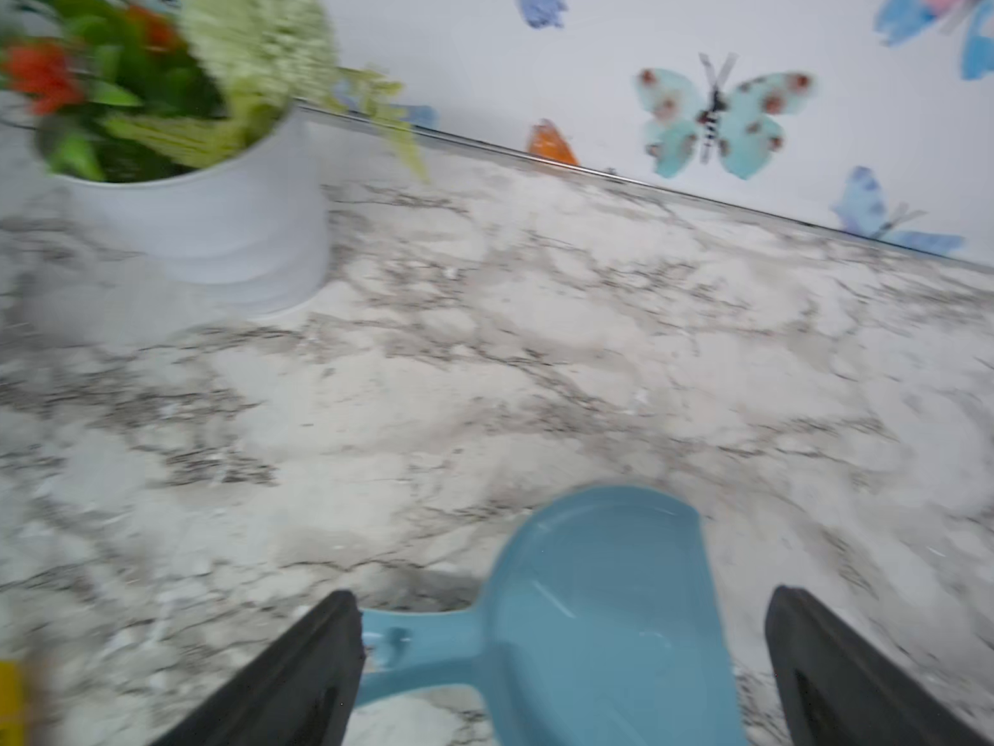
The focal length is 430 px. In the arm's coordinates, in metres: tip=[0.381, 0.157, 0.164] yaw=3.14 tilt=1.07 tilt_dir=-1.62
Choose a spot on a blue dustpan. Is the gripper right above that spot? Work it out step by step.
Blue dustpan: pixel (604, 590)
Where the gripper would land: (532, 659)
Gap right in the image ≈ 0.040 m
Gap up in the image ≈ 0.031 m
Image right, in the arm's axes = (cos(yaw), sin(yaw)) = (cos(3.14), sin(3.14)) = (-1.000, 0.002)
Image up, in the arm's axes = (-sin(yaw), cos(yaw)) = (-0.002, -1.000)
Move = gap right × image right + gap up × image up = 0.040 × (-1.000, 0.002) + 0.031 × (-0.002, -1.000) = (-0.040, -0.031) m
Goal = tip + move = (0.381, 0.157) + (-0.040, -0.031) = (0.341, 0.126) m
Length of the move = √((-0.040)² + (-0.031)²) = 0.051 m
Lined up (within 0.02 m)? 0.051 ≥ 0.02, so no
